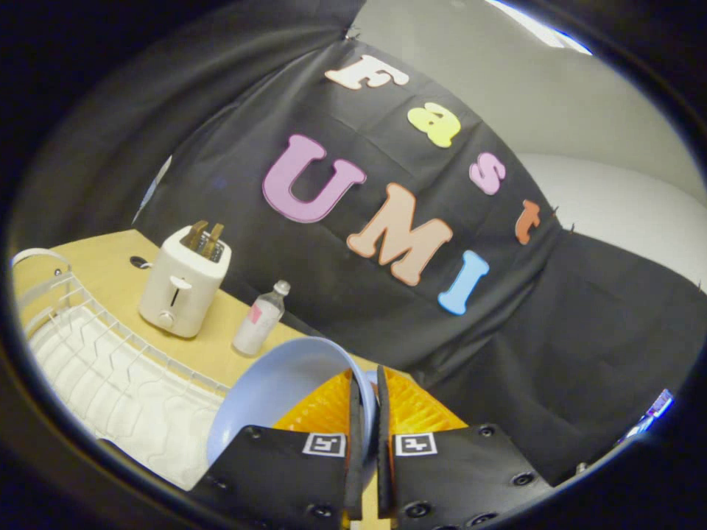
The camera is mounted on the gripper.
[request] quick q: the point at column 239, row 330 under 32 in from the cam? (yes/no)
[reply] Yes.
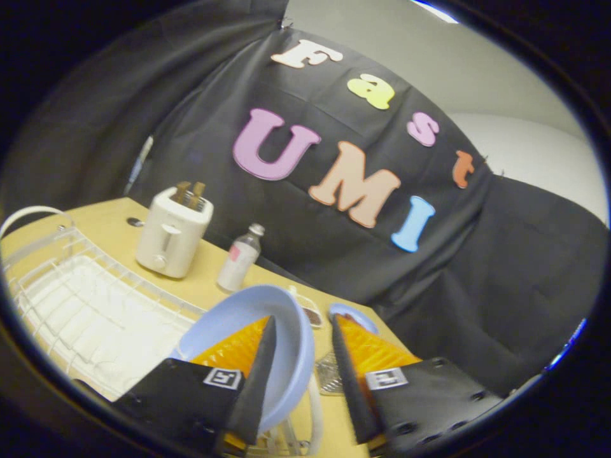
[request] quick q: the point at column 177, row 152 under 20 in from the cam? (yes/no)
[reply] No.
